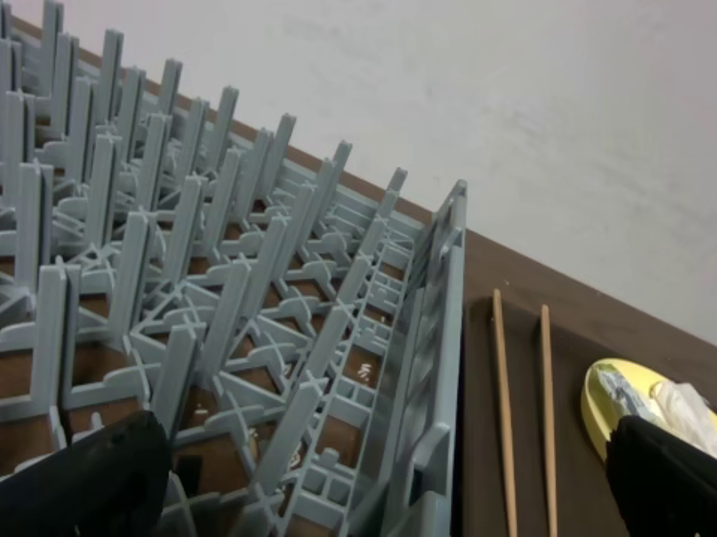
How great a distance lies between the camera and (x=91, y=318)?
0.273m

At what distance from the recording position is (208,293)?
323 mm

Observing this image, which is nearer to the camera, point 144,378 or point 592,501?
point 144,378

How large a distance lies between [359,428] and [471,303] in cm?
21.2

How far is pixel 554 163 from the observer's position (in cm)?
56.1

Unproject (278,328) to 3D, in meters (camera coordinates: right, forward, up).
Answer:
(-0.052, 0.322, -0.040)

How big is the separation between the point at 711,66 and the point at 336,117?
41.2cm

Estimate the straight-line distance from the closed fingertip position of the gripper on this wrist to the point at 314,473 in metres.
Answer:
0.171

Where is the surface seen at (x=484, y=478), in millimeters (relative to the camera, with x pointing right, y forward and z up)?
(80, 301, -133)

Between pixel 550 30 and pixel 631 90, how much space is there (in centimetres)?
11.1

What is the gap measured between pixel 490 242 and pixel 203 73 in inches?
16.02

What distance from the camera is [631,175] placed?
0.551m

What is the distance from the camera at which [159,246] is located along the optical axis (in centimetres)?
33.5

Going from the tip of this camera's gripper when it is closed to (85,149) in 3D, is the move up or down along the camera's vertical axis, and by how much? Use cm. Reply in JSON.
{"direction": "up", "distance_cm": 11.6}

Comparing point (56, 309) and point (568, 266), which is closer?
point (56, 309)

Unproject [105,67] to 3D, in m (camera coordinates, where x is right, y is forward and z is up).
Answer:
(-0.220, 0.433, 0.175)

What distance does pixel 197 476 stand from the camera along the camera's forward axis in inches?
9.29

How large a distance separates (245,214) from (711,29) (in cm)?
50.3

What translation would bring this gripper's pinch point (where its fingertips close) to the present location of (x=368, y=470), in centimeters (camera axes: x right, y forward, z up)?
(0.0, 14.7, -6.7)

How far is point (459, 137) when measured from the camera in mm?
568

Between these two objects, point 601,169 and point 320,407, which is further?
point 601,169

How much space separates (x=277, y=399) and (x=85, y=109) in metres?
0.230

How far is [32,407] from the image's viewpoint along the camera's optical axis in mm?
228

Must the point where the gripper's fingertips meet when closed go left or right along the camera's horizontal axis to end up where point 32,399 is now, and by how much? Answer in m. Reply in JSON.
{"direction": "left", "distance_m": 0.151}

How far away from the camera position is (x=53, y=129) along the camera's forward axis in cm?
40.0

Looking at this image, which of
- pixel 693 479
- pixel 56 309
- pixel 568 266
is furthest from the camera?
pixel 568 266

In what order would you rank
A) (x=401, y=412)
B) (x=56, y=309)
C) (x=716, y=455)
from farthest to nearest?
(x=716, y=455) > (x=401, y=412) > (x=56, y=309)
